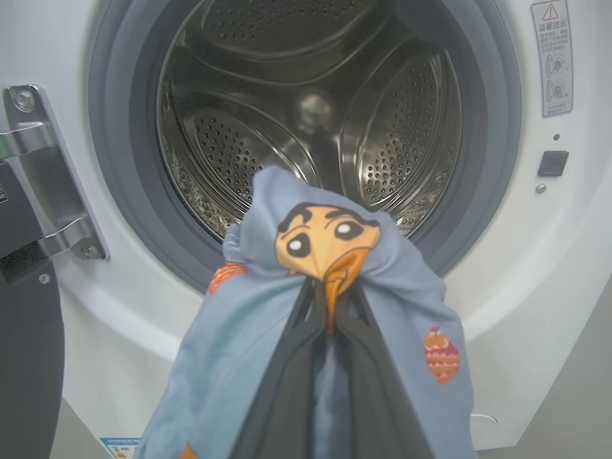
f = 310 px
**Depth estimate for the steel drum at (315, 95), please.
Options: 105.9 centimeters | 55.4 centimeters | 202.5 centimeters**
55.4 centimeters

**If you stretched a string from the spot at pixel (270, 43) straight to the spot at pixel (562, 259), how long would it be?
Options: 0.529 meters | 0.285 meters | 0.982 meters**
0.529 meters

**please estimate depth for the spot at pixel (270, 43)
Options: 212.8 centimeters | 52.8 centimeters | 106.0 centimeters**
52.8 centimeters

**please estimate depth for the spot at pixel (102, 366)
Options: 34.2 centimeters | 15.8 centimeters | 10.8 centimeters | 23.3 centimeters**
34.2 centimeters

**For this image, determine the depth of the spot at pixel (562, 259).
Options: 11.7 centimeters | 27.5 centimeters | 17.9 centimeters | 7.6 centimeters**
27.5 centimeters

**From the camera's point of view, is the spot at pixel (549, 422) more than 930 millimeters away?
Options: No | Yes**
No

